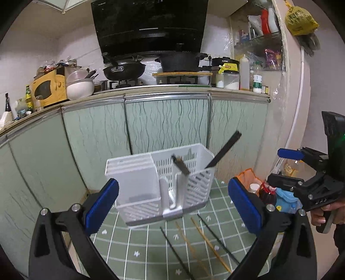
Q: Give the depth of the white slotted utensil holder at (159, 183) relative to the camera. Use inches.
A: 10.3 inches
Q: Is the orange bin at (248, 178) nearer to the camera than point (167, 227), or the other way round?
A: Point (167, 227)
Q: Checking: how far is point (213, 38) from my camera right now? Use inches.
A: 37.3 inches
Q: Let me know the depth of point (201, 115). Use inches.
A: 27.2 inches
Q: What distance separates point (96, 89) from the camera? Use inches.
A: 30.3 inches
Q: How far away from the viewer does point (174, 76) sit? Use inches.
A: 34.9 inches
Q: What is the distance between the camera and point (86, 125)? Use inches.
A: 26.0 inches
Q: Say the depth of point (266, 108). Use inches.
A: 27.4 inches
